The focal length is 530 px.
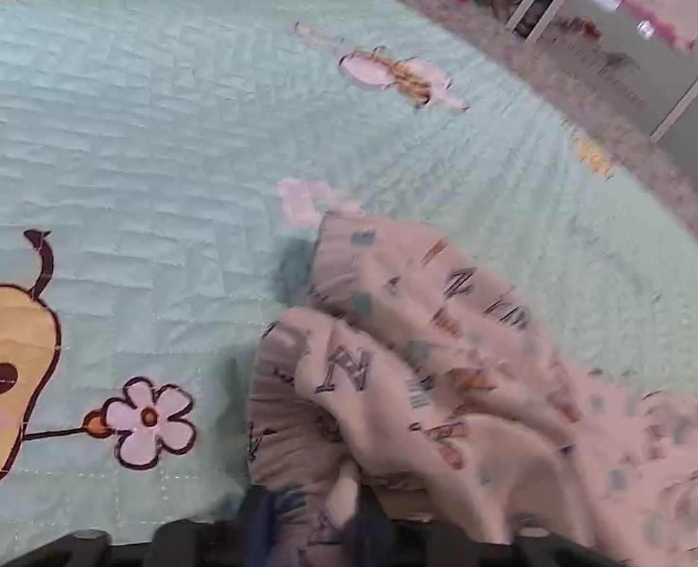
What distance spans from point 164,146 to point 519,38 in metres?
1.324

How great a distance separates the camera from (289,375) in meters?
0.157

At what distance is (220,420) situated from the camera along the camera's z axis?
169 millimetres

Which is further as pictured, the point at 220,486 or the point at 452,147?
the point at 452,147

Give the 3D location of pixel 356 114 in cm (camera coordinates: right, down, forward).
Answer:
(0.7, -12.7, 38.5)

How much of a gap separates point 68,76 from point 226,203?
5.27 inches

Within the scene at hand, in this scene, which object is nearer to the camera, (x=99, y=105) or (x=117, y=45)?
(x=99, y=105)

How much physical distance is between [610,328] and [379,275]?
25.2cm

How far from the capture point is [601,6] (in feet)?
6.166

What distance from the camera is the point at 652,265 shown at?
528 mm

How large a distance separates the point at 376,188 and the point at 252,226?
0.104m

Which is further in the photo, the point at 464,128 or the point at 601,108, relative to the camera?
the point at 601,108

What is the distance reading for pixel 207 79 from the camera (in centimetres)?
32.6

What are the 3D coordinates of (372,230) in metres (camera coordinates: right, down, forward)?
(0.010, -0.023, 0.225)

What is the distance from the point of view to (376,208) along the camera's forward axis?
1.011 feet

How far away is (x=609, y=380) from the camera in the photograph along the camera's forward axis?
0.319 metres

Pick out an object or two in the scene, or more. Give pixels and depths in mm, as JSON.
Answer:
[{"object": "mint quilted bedspread", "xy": [31, 134], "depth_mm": 219}]

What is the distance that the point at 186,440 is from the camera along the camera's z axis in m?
0.158
